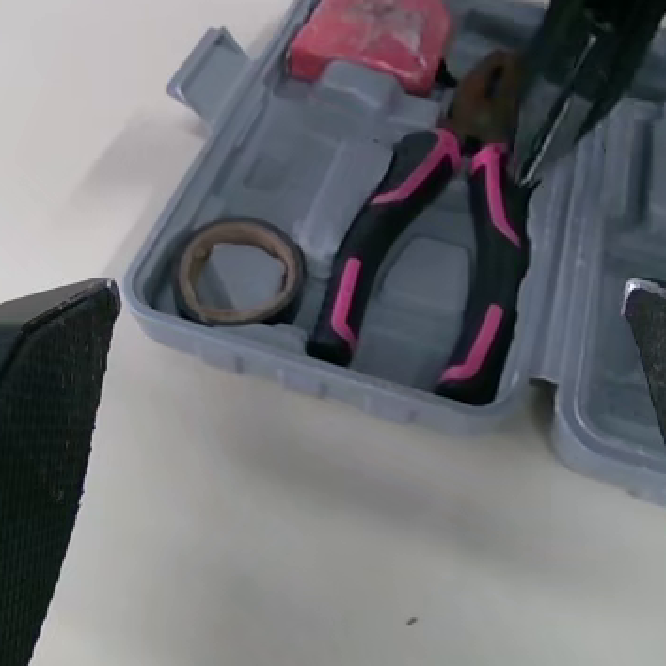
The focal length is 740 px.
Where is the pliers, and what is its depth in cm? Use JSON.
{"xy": [476, 130], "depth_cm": 26.9}
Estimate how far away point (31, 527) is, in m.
0.072
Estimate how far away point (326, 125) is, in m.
0.284
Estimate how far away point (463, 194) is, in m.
0.265
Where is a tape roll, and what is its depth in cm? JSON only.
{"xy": [237, 230], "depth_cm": 24.5}
